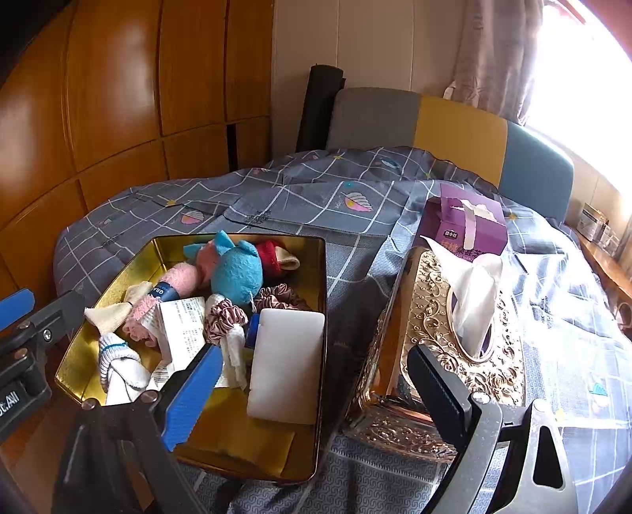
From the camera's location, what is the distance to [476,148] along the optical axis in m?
0.68

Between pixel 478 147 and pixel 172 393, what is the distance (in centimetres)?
105.9

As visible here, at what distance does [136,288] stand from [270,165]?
0.72 metres

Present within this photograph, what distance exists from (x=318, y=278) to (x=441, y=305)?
17.6 cm

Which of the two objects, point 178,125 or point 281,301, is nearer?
point 281,301

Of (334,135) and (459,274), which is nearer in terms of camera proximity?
(459,274)

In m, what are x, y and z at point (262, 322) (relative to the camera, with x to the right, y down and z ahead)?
(-0.046, 0.040, 0.208)

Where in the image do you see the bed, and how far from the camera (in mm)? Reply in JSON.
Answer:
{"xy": [300, 190], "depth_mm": 510}

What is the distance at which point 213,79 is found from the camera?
2.531 ft

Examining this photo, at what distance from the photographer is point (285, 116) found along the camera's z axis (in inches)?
48.20

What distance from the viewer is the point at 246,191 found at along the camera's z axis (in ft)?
1.92

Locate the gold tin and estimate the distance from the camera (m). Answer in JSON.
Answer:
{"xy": [237, 445], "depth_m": 0.165}

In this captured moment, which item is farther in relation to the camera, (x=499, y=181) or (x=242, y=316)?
(x=499, y=181)

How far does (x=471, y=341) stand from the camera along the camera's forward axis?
0.13 meters

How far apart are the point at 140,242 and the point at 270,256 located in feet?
1.07

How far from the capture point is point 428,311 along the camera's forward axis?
0.15 metres

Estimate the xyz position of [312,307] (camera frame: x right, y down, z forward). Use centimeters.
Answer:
(-0.2, 3.7, 29.1)

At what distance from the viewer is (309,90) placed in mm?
942

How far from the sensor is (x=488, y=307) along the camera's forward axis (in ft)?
0.40
